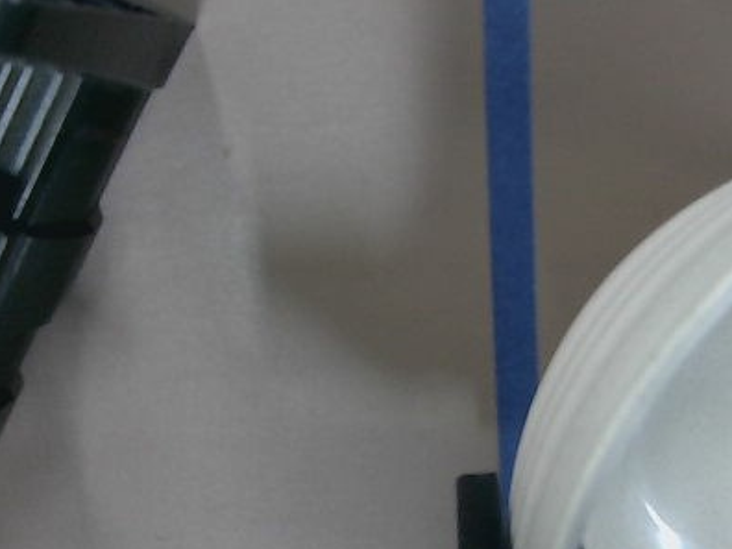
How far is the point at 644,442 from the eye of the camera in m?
0.187

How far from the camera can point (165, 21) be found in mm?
163

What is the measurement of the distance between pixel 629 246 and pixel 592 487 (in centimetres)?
8.8

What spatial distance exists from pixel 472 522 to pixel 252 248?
80mm

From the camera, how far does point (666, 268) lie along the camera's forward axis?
0.126 m

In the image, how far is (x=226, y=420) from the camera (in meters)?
0.202

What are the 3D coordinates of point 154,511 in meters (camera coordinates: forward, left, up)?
(0.208, 0.049, -0.055)

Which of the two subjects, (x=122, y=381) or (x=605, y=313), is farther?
(x=122, y=381)

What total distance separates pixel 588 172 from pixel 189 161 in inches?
3.42

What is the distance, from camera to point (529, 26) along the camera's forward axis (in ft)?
0.580

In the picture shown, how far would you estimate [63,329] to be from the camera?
0.198 m

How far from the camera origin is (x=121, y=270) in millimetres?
194

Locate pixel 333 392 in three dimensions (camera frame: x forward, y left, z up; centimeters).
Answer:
(19.9, 0.7, -2.7)

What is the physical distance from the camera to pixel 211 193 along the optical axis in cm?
18.9

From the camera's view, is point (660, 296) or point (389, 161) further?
point (389, 161)

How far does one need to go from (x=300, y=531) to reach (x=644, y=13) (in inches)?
5.56

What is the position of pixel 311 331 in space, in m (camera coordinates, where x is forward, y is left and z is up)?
(0.196, 0.012, -0.013)

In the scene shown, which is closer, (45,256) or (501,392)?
(45,256)

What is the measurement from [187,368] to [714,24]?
0.138m

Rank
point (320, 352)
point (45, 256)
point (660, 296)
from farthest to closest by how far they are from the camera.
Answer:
point (320, 352) → point (45, 256) → point (660, 296)

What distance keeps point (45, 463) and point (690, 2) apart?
0.578ft

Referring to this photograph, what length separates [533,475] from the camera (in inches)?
5.12

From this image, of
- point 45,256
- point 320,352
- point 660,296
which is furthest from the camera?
point 320,352
